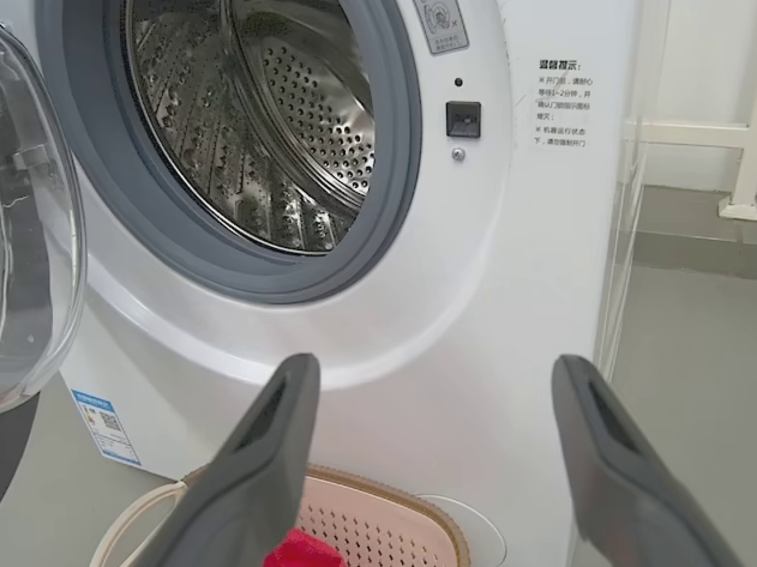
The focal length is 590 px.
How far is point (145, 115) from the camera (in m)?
0.537
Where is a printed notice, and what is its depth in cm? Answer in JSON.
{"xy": [564, 86], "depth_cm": 31.0}
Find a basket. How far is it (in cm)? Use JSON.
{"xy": [398, 538], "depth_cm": 50.8}
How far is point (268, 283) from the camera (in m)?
0.491
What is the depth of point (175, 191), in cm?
55.2
